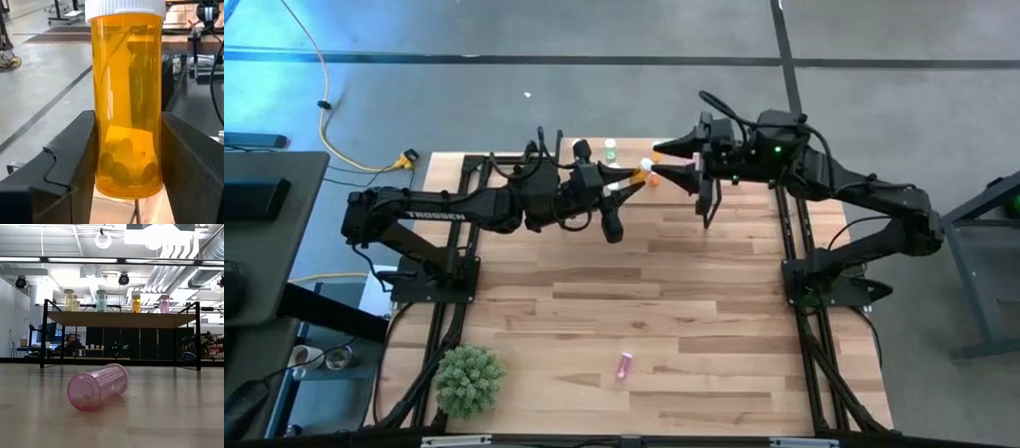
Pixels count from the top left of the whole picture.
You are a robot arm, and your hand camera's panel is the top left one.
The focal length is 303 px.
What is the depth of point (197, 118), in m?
2.183
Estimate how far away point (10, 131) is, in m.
2.546
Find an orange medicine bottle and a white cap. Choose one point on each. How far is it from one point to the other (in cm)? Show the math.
Orange medicine bottle: at (126, 100), depth ≈ 9.3 cm
White cap: at (125, 5), depth ≈ 9.2 cm
Offset across the image ≈ 2.9 cm
Depth offset = 9.3 - 9.2 = 0.1 cm
Total distance = √(offset across the image² + depth offset²) = √(2.9² + 0.1²) = 2.9 cm
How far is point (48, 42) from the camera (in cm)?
490.0
